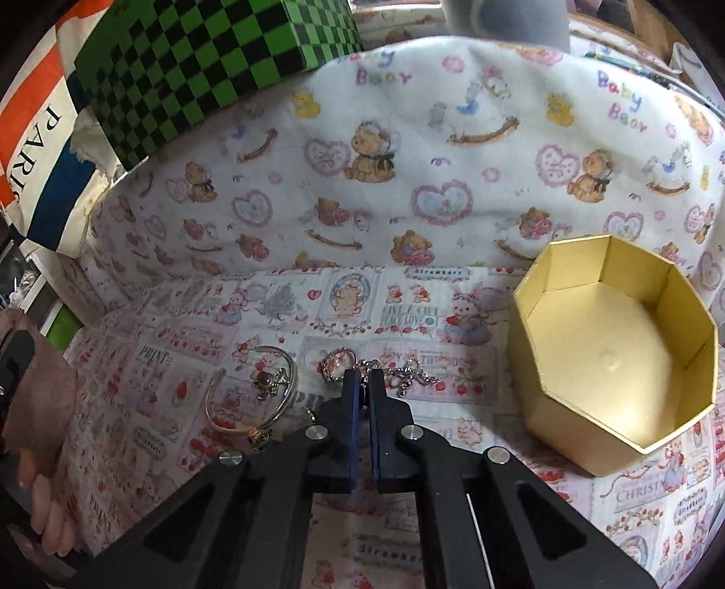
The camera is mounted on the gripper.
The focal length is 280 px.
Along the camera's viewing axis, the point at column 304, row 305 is 7.5 inches out.
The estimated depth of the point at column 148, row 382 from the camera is 6.8 inches.
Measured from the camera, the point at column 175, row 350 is 7.4 inches away.
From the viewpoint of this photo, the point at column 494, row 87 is 3.6 inches away.
